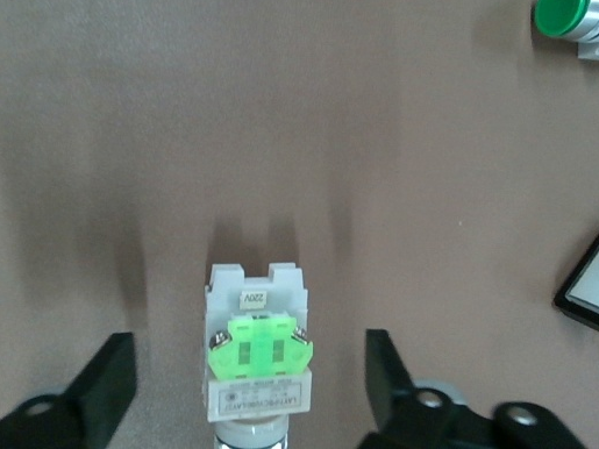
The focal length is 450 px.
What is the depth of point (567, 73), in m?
0.212
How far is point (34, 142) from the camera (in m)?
0.156
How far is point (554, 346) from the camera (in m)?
0.216
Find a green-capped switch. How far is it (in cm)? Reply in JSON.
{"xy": [259, 347], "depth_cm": 15.2}
